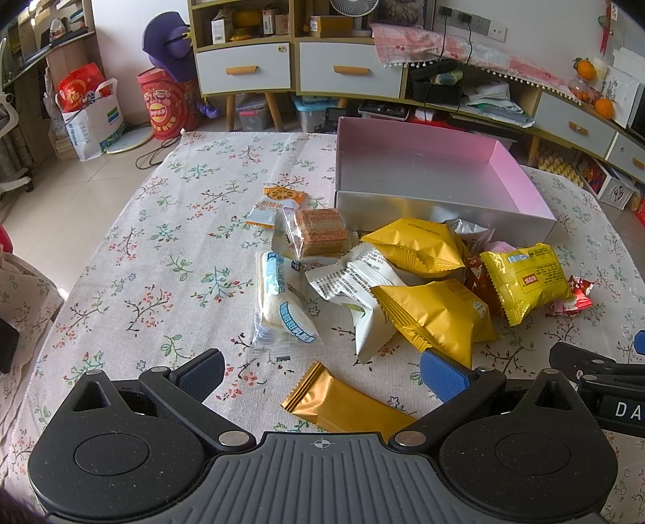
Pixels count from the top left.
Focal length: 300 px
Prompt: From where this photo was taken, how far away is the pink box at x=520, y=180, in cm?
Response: 32.5 cm.

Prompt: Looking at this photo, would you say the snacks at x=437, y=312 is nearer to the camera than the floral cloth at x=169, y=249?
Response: Yes.

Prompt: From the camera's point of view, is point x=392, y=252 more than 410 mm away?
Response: No.

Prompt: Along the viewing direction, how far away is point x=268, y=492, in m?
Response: 0.044 m.

